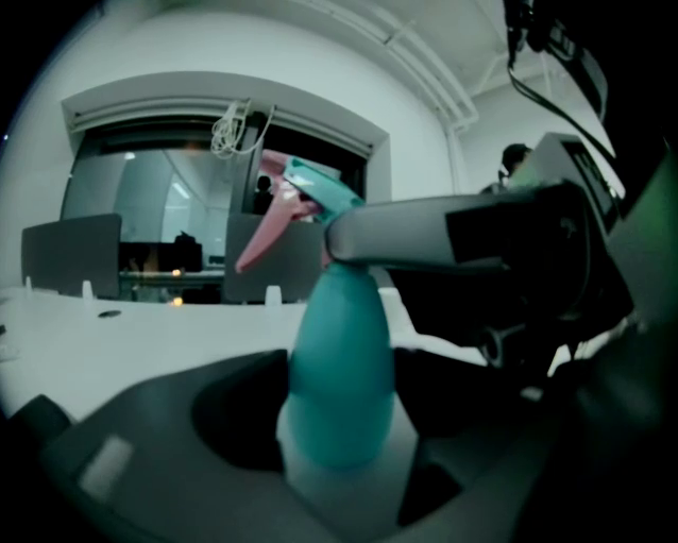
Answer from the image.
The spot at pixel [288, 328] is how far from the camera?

297 millimeters

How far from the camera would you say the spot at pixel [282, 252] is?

430 millimeters

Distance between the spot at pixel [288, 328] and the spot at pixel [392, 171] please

1005 millimeters

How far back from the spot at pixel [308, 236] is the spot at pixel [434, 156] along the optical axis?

708 millimeters

